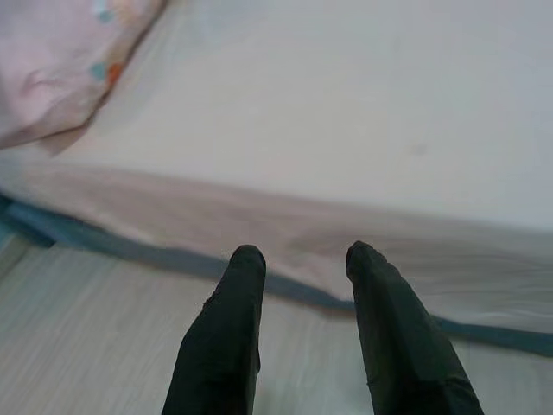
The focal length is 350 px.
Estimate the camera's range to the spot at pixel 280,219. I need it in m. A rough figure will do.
0.46 m
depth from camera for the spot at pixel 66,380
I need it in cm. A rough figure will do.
81 cm
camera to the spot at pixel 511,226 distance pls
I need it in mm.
372 mm
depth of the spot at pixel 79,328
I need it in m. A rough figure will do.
0.87 m
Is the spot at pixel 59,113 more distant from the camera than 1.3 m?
No
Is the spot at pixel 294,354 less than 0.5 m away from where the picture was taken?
No
